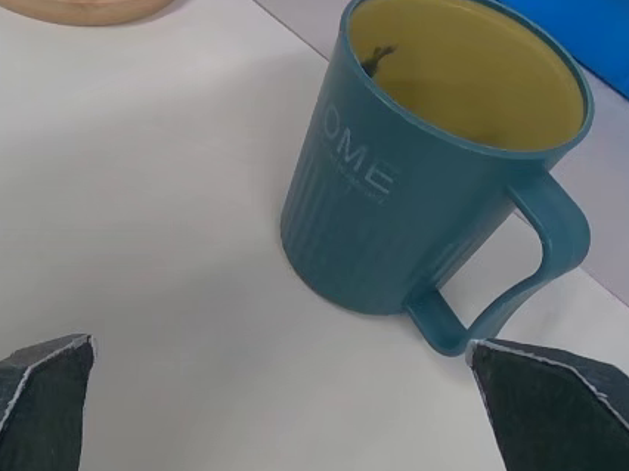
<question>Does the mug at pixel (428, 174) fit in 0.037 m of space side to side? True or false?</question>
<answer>False</answer>
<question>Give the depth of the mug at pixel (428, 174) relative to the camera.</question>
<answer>0.16 m</answer>
